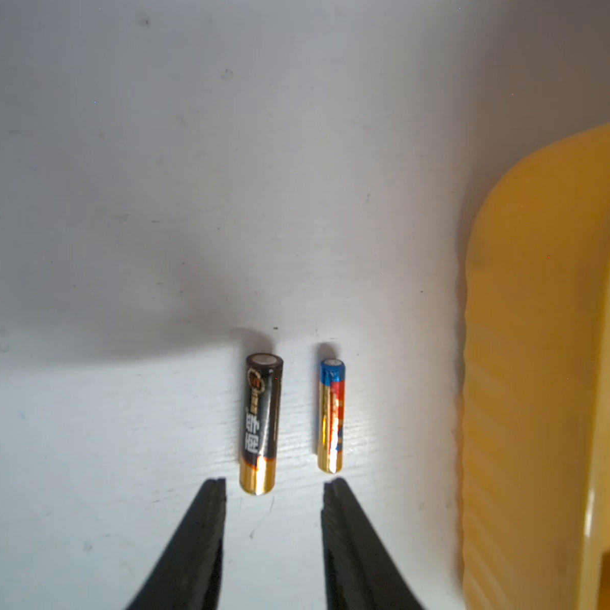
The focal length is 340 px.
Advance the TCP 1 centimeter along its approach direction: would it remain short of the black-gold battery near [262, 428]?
yes
